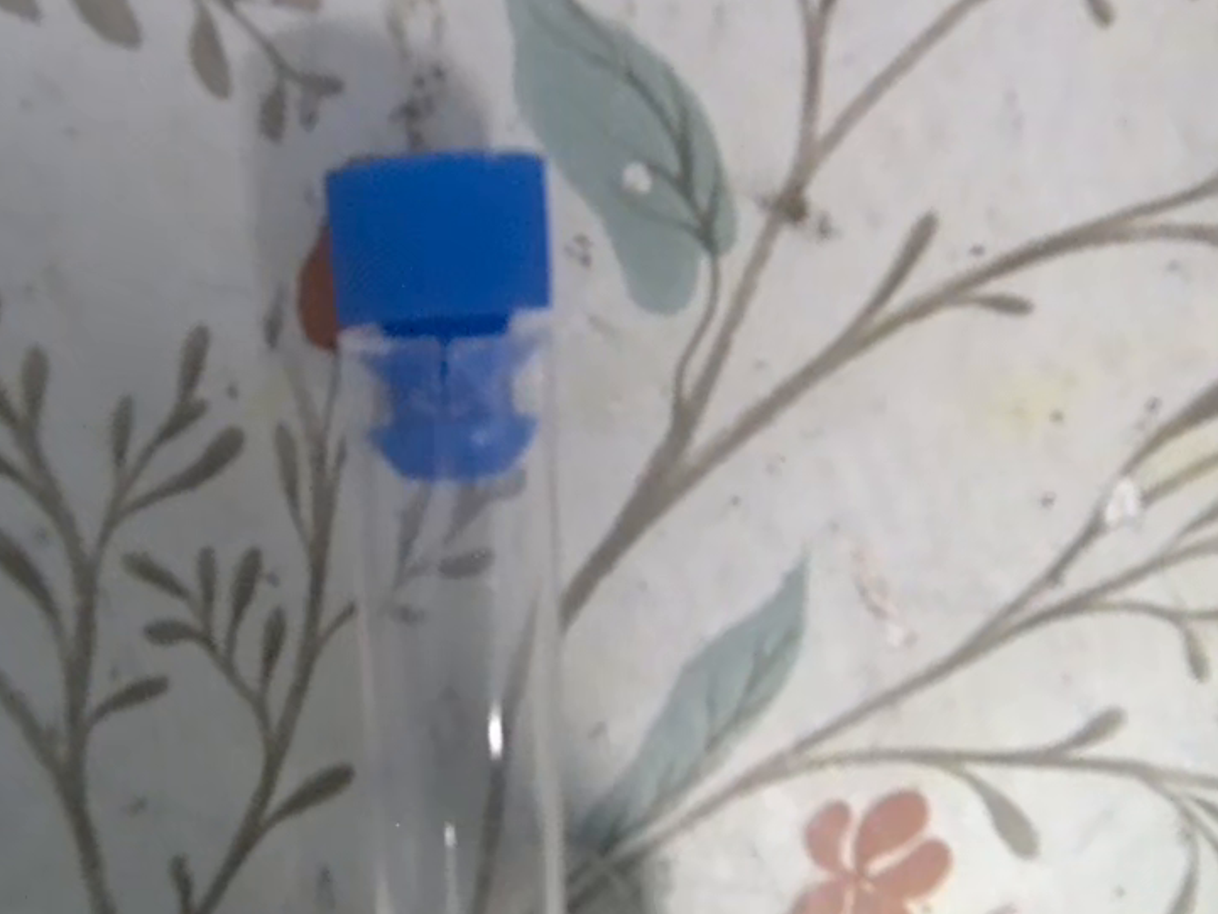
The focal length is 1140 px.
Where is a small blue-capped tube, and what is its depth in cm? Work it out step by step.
Location: (438, 673)
Opposite edges: (369, 798), (558, 787)
Apparent size = √((558 − 369)² + (798 − 787)²) = 189 px
Real size ≈ 1.6 cm
Depth = focal length × real size / apparent size = 1140 × 1.6 / 189 = 9.7 cm
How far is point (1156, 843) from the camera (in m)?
0.108
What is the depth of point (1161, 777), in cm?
10.7
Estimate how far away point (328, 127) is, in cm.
8.5
